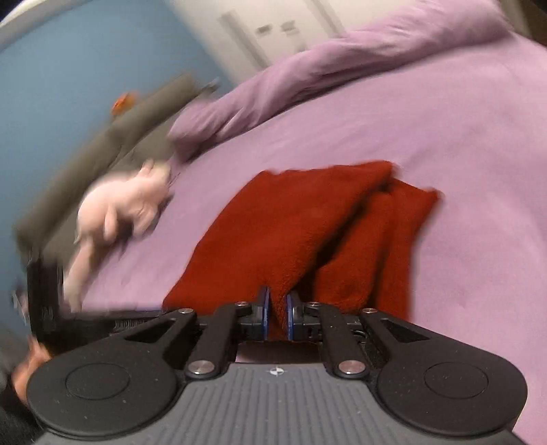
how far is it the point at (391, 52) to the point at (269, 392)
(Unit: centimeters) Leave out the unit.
85.0
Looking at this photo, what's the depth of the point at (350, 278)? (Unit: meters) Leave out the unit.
0.158
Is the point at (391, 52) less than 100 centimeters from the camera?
yes
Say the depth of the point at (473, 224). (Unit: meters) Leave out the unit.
0.179
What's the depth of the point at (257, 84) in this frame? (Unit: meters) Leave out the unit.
0.945
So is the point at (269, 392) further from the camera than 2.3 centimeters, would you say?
yes
